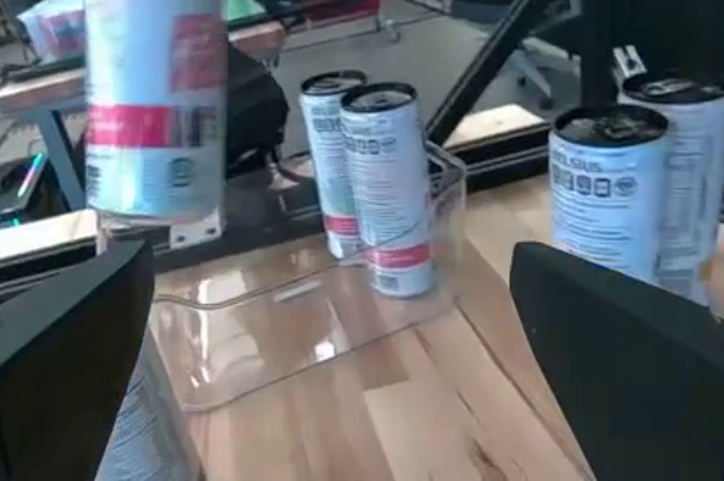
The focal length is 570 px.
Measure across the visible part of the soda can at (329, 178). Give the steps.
True span ≈ 14.3 cm
Endpoints: (328, 240), (333, 72)
Apparent span = √((333 − 328)² + (240 − 72)²) = 168 px
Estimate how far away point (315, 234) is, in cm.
55.3
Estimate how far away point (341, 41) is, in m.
3.86
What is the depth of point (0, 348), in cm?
6.4
